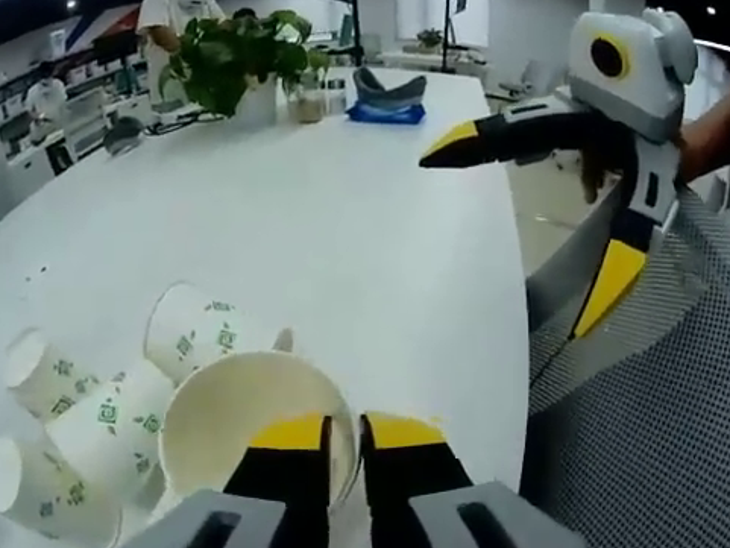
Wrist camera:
Please tell me whether the potted plant at 240,59 or the white table at 304,234 is farther from the camera. Answer in JSON.
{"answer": "potted plant"}

Please tell me whether the white paper cup at 246,424 or pixel 378,14 is farther from the camera. Answer in JSON.
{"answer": "pixel 378,14"}

Please tell me whether pixel 239,360 or pixel 366,434 is farther from the camera. Answer in JSON.
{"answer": "pixel 239,360"}

Please tell me whether pixel 258,375 or pixel 402,254 is farther from the camera. Answer in JSON.
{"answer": "pixel 402,254"}

Please tell me whether pixel 351,43 or pixel 111,141 is farther from the camera. Answer in JSON.
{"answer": "pixel 351,43"}

Could you tell me how far apart pixel 366,434 and the white paper cup at 246,424 really are in cm? Answer in JSON.
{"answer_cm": 6}

